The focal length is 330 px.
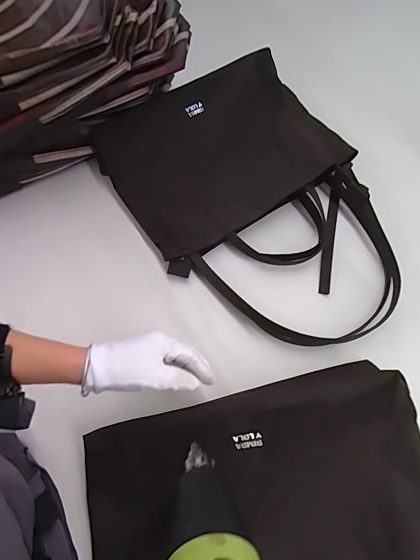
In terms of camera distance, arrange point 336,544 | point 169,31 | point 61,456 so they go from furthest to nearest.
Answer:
point 169,31 → point 61,456 → point 336,544

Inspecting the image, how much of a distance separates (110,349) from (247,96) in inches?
20.32

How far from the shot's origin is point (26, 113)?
0.465 m

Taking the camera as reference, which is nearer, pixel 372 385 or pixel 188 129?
pixel 372 385

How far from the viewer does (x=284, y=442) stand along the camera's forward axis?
1.254 ft

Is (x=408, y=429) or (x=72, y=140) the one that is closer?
(x=408, y=429)

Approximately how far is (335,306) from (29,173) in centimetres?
55.8

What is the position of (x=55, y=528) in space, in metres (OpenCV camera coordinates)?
(-0.165, 0.266, 0.356)

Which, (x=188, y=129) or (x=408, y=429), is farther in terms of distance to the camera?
(x=188, y=129)

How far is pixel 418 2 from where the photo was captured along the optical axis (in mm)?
1095

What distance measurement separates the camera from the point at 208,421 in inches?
14.92

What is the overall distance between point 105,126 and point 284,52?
0.609 metres

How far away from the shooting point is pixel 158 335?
14.59 inches

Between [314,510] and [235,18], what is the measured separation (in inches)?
49.82

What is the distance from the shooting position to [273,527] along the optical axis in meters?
0.367

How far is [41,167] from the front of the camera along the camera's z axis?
1.910ft

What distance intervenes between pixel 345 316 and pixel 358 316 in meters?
0.017

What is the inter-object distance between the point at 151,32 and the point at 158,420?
1.936 feet

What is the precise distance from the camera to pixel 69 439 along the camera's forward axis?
0.440m

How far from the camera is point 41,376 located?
34.6 centimetres

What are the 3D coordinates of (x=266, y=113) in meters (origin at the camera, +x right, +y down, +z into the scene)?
(0.105, -0.310, 0.617)

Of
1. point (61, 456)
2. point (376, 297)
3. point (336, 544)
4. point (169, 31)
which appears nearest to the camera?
point (336, 544)

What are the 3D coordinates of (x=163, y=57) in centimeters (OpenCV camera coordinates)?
(-7.5, -36.2, 54.0)
